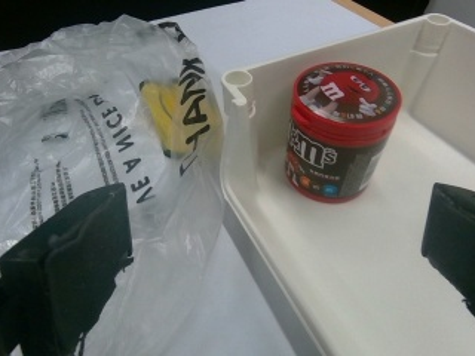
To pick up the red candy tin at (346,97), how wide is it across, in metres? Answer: Width-wise, the red candy tin at (346,97) comes in at 0.057 metres.
